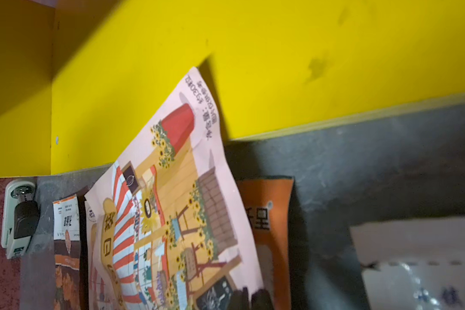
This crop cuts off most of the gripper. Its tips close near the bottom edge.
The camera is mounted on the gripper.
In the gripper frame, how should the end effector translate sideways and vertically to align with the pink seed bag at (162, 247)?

Left by 4.6 centimeters, down by 2.7 centimeters.

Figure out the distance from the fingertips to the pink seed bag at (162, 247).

Approx. 7.4 centimeters.

